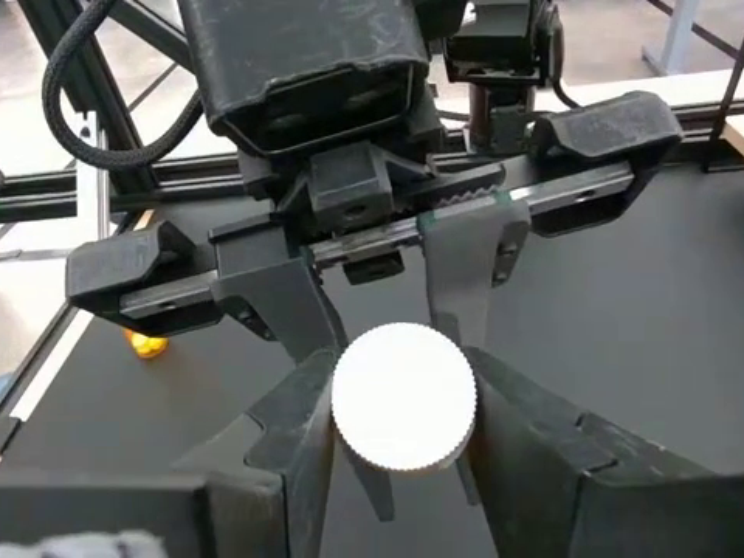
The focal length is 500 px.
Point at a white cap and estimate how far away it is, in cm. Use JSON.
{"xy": [402, 380], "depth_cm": 8.8}
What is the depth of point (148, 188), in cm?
49.8
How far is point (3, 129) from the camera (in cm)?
269.7
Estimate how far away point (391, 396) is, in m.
0.087
